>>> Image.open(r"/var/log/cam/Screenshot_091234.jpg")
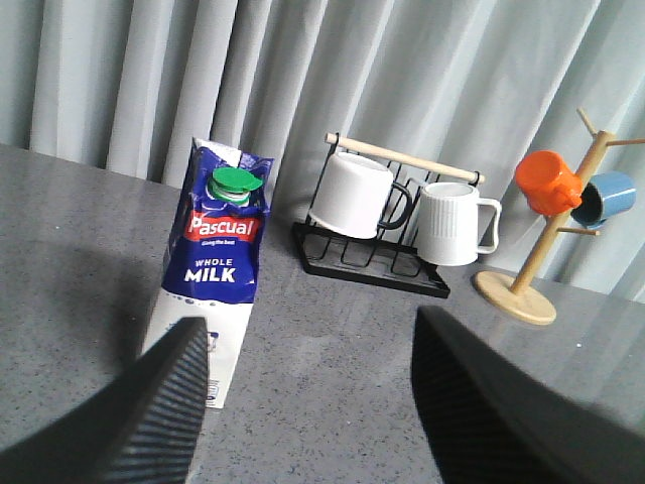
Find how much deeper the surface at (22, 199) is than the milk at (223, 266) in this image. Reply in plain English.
Just about 9.9 inches.
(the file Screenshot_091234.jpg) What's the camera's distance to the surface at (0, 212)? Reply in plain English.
It's about 22.2 inches away.
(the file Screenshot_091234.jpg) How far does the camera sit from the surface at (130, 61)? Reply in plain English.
Around 27.5 inches.
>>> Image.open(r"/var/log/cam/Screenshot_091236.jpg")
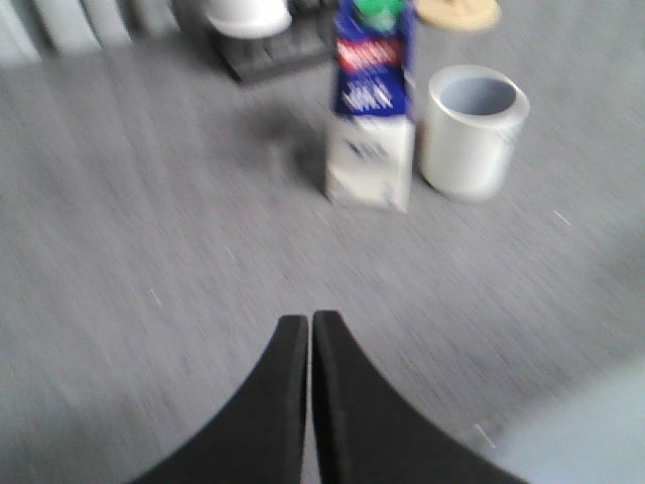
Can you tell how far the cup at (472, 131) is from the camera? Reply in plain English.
I'd estimate 17.2 inches.
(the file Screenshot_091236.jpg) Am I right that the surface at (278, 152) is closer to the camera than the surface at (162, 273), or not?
No
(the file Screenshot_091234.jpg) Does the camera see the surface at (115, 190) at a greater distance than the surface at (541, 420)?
Yes
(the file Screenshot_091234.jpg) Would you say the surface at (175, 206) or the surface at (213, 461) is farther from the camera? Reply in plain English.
The surface at (175, 206) sits farther back.
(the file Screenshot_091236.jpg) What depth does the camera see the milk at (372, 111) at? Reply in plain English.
16.2 inches.
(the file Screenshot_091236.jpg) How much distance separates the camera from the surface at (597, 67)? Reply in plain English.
24.5 inches, roughly.
